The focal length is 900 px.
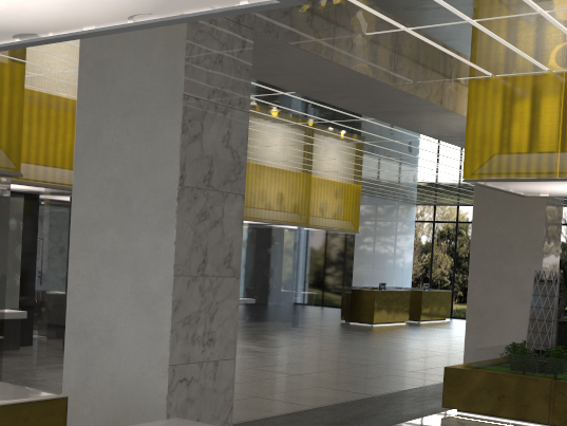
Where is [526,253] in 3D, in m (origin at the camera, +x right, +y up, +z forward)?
(5.40, -0.96, 22.05)

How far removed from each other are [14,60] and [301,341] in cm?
1606

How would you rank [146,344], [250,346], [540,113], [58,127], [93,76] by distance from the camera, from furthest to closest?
1. [250,346]
2. [58,127]
3. [540,113]
4. [93,76]
5. [146,344]

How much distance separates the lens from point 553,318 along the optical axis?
60.2 ft

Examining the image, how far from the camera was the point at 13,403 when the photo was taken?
792 cm

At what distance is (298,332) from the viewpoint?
108ft

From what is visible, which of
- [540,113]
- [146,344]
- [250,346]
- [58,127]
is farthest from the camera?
[250,346]

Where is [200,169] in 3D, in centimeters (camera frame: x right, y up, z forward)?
(-95, 49, 1034)

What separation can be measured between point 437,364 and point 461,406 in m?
8.83

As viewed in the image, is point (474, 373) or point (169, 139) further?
point (474, 373)

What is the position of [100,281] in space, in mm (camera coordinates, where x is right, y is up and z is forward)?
(-2145, -803, 10463)

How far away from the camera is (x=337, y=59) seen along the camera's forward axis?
13124 millimetres

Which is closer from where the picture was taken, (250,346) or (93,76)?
(93,76)

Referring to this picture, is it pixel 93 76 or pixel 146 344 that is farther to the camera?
pixel 93 76

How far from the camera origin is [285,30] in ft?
39.0

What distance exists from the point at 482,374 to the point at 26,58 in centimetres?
971

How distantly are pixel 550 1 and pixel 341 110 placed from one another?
865 cm

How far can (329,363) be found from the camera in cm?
2372

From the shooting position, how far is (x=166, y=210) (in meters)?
10.0

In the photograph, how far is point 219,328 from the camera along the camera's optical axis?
10730 millimetres

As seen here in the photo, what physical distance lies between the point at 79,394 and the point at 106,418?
0.49 meters

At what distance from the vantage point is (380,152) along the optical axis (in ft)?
91.4

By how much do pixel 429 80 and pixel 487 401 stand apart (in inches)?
221
